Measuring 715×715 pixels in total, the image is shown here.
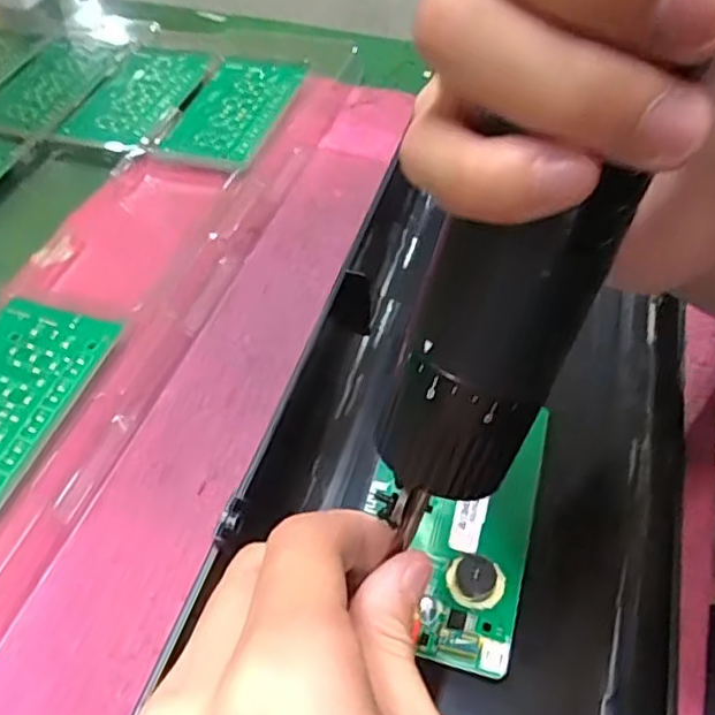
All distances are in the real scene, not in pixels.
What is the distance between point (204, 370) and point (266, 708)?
0.687 feet

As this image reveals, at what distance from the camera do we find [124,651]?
0.237 meters

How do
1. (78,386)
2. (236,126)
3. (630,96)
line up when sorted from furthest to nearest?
(236,126), (78,386), (630,96)

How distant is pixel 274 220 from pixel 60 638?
22.1cm

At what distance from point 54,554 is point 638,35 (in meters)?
0.248

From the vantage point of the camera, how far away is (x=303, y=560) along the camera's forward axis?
149 millimetres

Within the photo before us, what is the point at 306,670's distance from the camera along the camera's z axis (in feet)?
0.396

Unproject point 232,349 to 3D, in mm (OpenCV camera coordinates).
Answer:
(-58, -4, 319)

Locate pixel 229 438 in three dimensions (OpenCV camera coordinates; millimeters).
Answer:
(-54, 34, 291)

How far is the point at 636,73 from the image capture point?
4.08 inches

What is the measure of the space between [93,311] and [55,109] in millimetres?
199

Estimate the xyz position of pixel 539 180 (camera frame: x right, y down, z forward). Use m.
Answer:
(0.031, -0.030, 0.115)

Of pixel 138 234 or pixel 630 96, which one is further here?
pixel 138 234

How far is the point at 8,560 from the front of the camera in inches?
9.98

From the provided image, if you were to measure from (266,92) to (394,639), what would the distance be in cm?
36.3

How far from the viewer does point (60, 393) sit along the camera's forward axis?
0.295 m

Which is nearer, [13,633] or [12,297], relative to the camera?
[13,633]

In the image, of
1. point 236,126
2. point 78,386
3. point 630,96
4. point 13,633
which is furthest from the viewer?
point 236,126

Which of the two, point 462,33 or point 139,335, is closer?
point 462,33

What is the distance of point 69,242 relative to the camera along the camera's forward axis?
0.366 m

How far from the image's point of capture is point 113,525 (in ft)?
0.864

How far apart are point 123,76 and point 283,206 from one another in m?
0.180

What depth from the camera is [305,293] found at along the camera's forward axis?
339 mm
